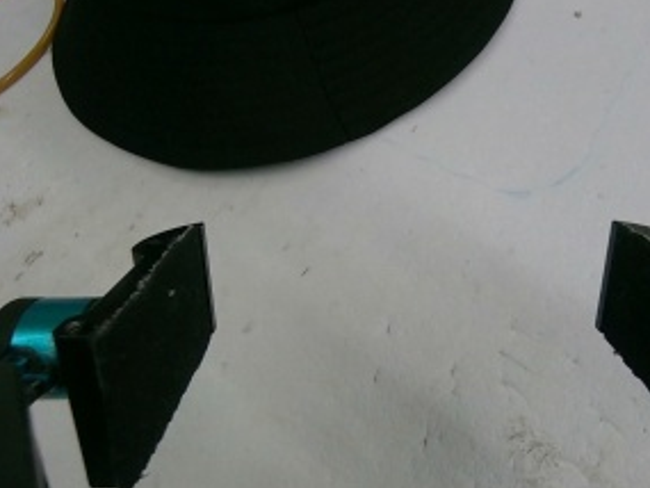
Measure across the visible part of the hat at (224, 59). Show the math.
Actual span: about 22.6 cm
Endpoints: (53, 59), (470, 59)
Apparent span = 470 - 53 = 417 px
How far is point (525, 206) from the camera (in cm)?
20.9
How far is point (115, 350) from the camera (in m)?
0.067
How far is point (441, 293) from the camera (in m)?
0.193
